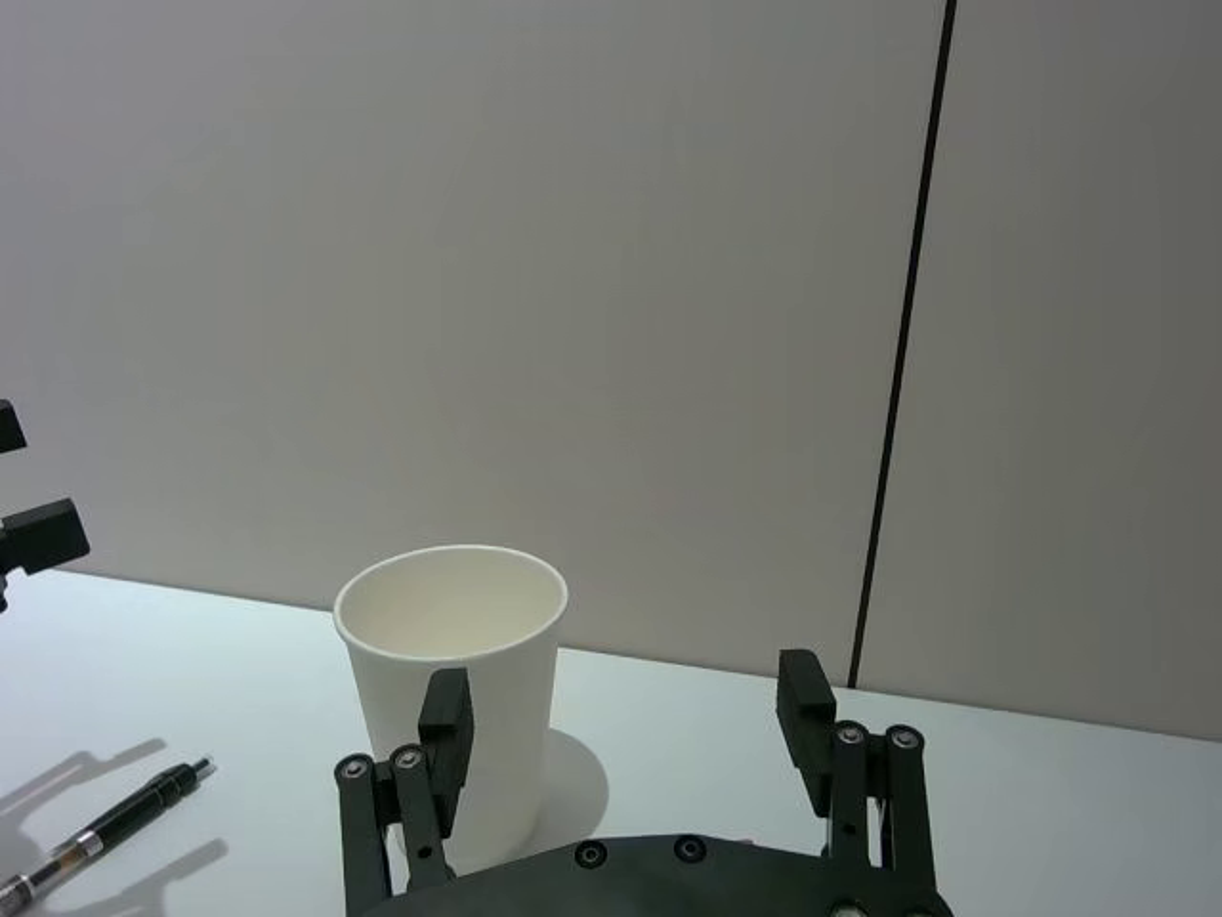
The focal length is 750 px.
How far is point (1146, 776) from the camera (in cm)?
35.6
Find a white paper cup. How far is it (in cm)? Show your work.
Pixel: (478, 606)
Edges: (434, 549), (522, 844)
Apparent size = sqrt((522 - 434)^2 + (844 - 549)^2) = 308 px
Real size ≈ 13.2 cm
Distance from the camera = focal length * real size / apparent size = 750 * 13.2 / 308 = 32.1 cm
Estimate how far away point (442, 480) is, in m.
0.45
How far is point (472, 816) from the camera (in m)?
0.30
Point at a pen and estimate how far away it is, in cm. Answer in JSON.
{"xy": [172, 784], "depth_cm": 34.6}
